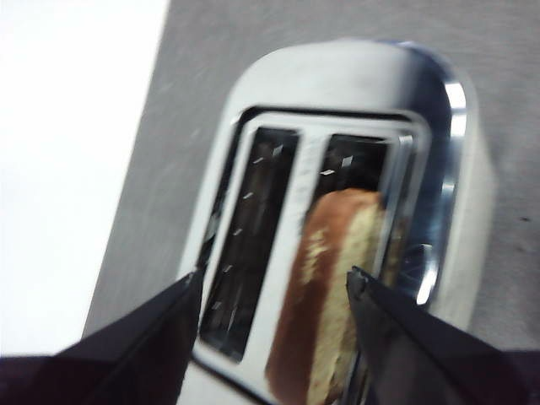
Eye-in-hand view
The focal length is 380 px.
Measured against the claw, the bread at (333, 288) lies right.
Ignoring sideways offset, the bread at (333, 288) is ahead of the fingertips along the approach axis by 0.6 inches.
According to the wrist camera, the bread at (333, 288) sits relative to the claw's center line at 0.5 inches down.
